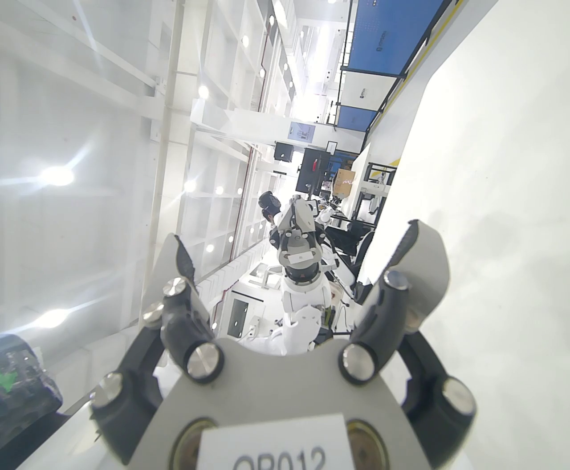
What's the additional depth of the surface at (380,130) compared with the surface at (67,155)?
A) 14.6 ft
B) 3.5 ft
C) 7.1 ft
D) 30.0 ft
B)
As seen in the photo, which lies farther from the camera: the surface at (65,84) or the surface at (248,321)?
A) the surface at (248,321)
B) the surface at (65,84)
A)
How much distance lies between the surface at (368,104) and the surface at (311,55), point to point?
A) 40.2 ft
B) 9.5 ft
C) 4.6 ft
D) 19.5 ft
B)
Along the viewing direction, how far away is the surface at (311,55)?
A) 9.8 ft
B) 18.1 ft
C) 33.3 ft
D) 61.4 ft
B)
